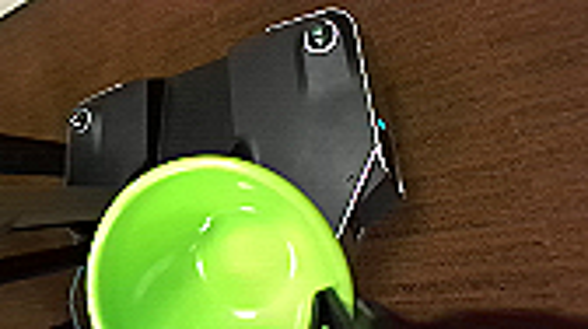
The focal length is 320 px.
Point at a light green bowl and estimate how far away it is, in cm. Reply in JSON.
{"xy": [218, 250], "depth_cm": 17.4}
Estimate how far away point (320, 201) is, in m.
0.447
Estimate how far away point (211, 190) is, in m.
0.162
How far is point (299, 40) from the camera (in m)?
0.511
